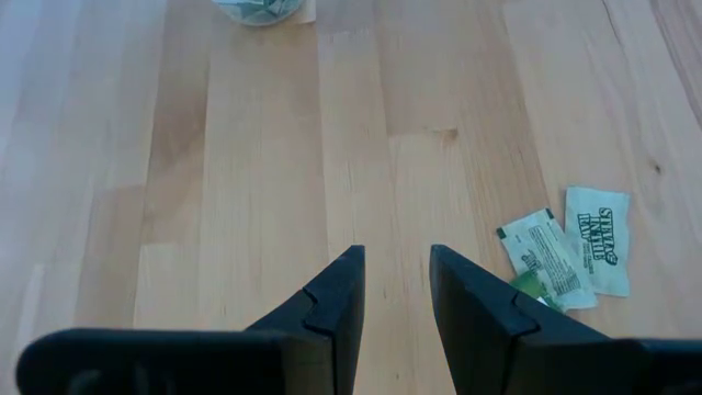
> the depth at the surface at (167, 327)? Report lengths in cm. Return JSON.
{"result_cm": 24}
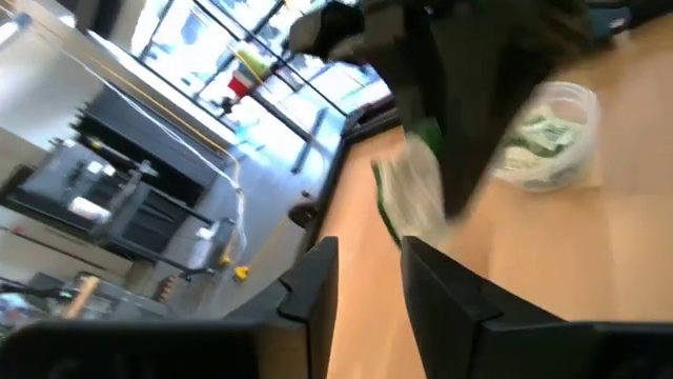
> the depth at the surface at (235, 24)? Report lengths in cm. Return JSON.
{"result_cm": 338}
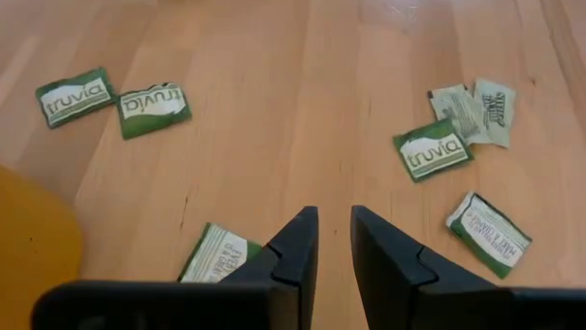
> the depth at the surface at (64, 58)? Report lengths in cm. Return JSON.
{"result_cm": 26}
